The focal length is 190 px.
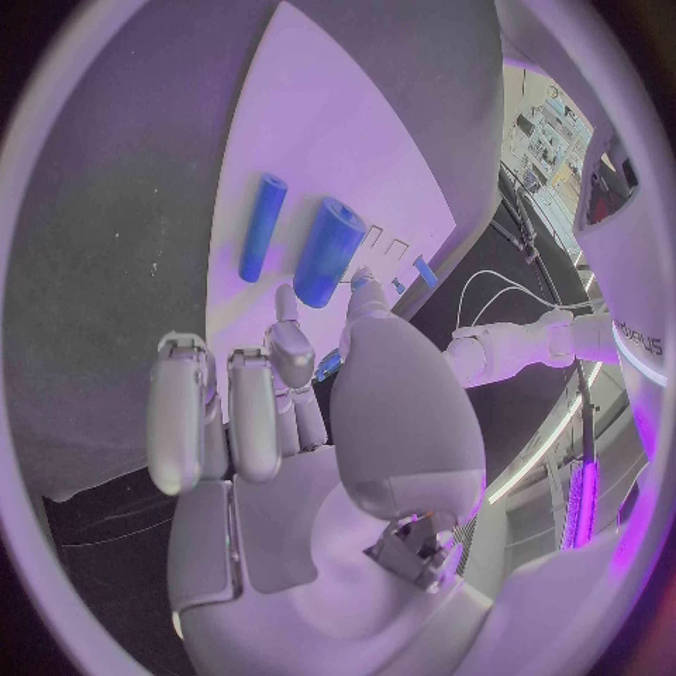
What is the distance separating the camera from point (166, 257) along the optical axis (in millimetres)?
77

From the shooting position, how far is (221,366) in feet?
0.571

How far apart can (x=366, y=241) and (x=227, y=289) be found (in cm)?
11.5

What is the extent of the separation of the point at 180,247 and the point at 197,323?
0.057m

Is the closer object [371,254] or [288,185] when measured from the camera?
[288,185]

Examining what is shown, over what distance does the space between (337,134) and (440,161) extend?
5.48 inches

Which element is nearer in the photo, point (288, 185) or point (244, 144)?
point (244, 144)

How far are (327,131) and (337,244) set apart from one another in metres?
0.053

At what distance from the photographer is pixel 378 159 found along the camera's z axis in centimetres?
11.1

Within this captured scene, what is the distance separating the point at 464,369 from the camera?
0.349 meters

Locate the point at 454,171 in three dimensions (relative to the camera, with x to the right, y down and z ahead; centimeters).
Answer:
(15.2, -16.5, 17.2)

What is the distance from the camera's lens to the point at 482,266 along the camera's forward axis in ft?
1.967

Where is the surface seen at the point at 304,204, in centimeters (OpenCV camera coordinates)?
(-1.7, -6.7, 10.8)

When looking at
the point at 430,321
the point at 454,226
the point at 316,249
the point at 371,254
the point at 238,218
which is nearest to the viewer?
the point at 238,218

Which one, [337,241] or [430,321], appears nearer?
[337,241]

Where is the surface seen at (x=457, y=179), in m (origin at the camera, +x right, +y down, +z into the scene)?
(0.169, -0.170, 0.189)

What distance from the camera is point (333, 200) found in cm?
11.2

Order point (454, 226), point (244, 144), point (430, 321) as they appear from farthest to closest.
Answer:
point (430, 321), point (454, 226), point (244, 144)

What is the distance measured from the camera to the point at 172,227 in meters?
0.070

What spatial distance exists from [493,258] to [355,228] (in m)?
0.801

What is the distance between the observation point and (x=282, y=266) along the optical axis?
5.33 inches

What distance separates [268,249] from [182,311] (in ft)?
0.229

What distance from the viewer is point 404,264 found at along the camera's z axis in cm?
27.5
